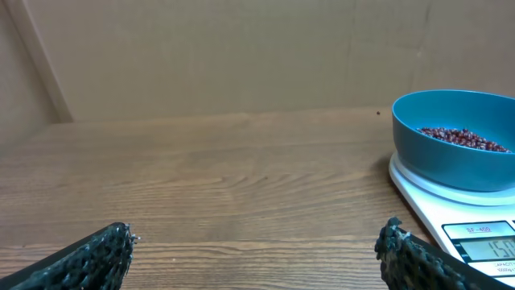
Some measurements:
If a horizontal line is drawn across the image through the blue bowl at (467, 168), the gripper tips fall below it.
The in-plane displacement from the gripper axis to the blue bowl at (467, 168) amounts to 0.209 m to the right and 0.062 m down.
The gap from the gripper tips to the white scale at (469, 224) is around 0.279 m.
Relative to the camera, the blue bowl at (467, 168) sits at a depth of 0.258 m.
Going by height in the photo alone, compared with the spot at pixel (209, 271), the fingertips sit higher.
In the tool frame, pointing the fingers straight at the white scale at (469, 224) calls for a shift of 0.216 m to the right and 0.116 m down.
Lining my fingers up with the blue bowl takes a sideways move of 0.209 m to the right.
